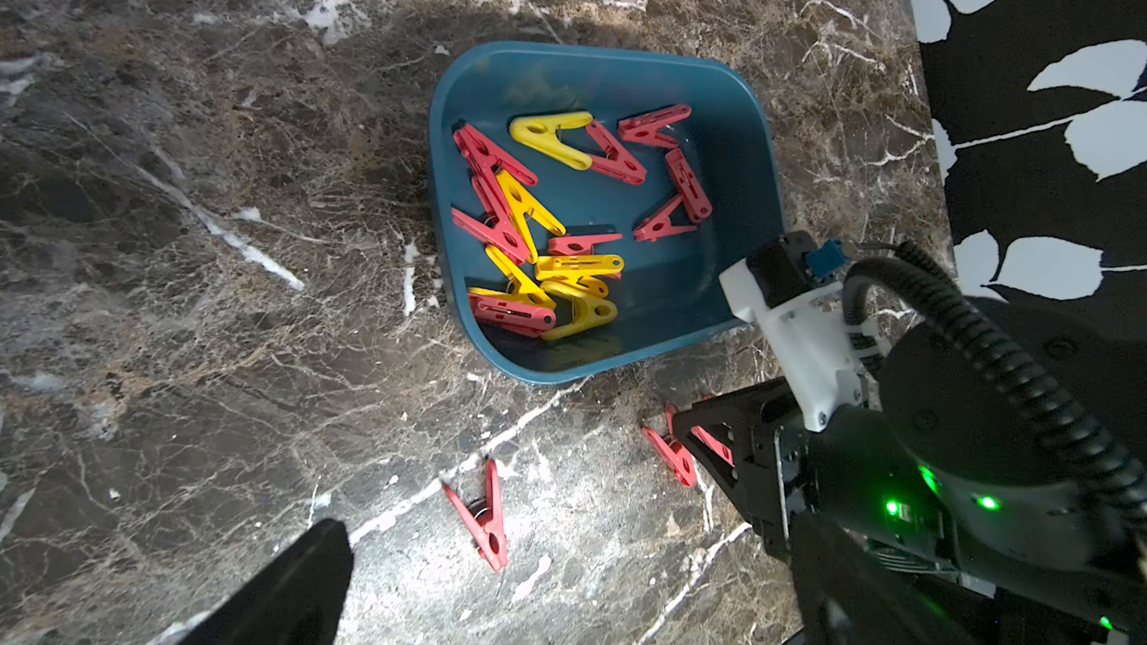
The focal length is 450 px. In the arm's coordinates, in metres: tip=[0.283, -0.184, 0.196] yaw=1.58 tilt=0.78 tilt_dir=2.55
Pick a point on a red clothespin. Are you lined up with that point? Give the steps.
Red clothespin: at (483, 524)
Spot straight below the gripper: (405, 422)
Error right in the picture ≈ 0.044 m
Error up in the picture ≈ -0.054 m
Picture right, in the arm's axes = (cos(yaw), sin(yaw)) = (cos(1.58), sin(1.58)) = (-0.009, 1.000)
Picture up, in the arm's axes = (-sin(yaw), cos(yaw)) = (-1.000, -0.009)
Move = error right × picture right + error up × picture up = 0.044 × (-0.009, 1.000) + (-0.054) × (-1.000, -0.009) = (0.054, 0.044) m
Goal = tip + move = (0.283, -0.184) + (0.054, 0.044) = (0.337, -0.140) m
Length of the move = √(0.054² + 0.044²) = 0.070 m
Lined up (within 0.02 m)? 0.070 ≥ 0.02, so no
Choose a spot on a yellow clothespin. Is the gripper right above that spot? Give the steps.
Yellow clothespin: at (532, 132)
Spot straight below the gripper: (405, 422)
Error right in the picture ≈ 0.070 m
Error up in the picture ≈ 0.169 m
Picture right, in the arm's axes = (cos(yaw), sin(yaw)) = (cos(1.58), sin(1.58)) = (-0.009, 1.000)
Picture up, in the arm's axes = (-sin(yaw), cos(yaw)) = (-1.000, -0.009)
Move = error right × picture right + error up × picture up = 0.070 × (-0.009, 1.000) + 0.169 × (-1.000, -0.009) = (-0.170, 0.068) m
Goal = tip + move = (0.283, -0.184) + (-0.170, 0.068) = (0.113, -0.116) m
Length of the move = √((-0.170)² + 0.068²) = 0.183 m
Lined up (within 0.02 m)? 0.183 ≥ 0.02, so no
